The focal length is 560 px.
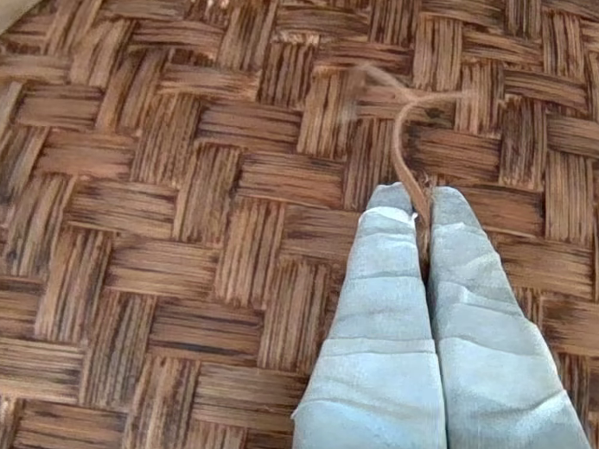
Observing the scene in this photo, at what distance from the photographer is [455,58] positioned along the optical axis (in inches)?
6.39

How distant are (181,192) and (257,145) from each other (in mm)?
24

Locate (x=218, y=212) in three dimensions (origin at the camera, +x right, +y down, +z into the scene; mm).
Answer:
(-21, -3, 154)

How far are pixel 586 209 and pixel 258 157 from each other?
0.09m

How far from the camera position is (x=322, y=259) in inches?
5.78

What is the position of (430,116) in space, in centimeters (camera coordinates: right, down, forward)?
(3.8, -3.1, 15.8)

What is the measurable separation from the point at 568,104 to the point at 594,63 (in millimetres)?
17

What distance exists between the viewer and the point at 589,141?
0.501 feet

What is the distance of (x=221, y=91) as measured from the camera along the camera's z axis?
0.541ft

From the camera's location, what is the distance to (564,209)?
14.8 centimetres

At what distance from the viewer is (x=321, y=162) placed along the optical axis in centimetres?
15.6

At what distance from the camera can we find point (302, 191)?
0.503 feet

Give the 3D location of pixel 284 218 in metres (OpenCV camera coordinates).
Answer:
(-0.003, -0.002, 0.151)

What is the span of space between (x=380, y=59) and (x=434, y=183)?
0.137 feet

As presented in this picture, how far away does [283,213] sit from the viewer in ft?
0.50

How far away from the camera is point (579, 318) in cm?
13.9

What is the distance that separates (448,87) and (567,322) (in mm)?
74

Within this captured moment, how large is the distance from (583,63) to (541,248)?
60 millimetres
